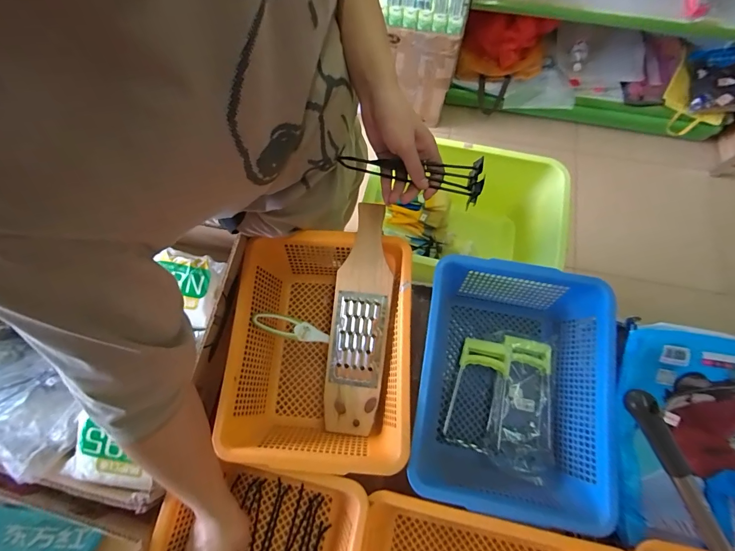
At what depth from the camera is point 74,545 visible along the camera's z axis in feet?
1.748

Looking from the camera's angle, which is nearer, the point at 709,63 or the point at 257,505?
the point at 257,505

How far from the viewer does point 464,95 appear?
1.827m

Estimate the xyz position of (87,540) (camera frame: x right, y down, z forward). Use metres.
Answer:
(-0.448, 0.424, 0.536)

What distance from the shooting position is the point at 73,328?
0.232 meters

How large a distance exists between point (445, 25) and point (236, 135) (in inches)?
52.86

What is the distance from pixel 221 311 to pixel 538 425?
1.860 ft

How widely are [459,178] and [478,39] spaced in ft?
4.905

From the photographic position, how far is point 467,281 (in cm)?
63.1

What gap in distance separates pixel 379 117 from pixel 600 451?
1.845 feet

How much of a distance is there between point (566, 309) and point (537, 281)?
11.0 centimetres

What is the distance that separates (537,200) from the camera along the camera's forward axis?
1.041m

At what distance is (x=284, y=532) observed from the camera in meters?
0.570

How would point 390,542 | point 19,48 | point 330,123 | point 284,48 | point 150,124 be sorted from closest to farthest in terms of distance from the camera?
point 19,48
point 150,124
point 284,48
point 330,123
point 390,542

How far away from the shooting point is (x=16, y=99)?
15.2 cm

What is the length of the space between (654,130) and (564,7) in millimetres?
757

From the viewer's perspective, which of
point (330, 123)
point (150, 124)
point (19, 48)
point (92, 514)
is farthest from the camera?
point (92, 514)

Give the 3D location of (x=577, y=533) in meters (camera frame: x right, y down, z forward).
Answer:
(0.286, 0.353, 0.481)

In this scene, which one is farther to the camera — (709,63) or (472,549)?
(709,63)

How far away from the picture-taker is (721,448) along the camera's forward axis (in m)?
0.574

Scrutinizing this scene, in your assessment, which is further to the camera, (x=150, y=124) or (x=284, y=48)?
(x=284, y=48)

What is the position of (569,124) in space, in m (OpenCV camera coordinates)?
(1.081, -0.810, 1.901)

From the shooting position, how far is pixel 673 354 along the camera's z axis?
572 mm
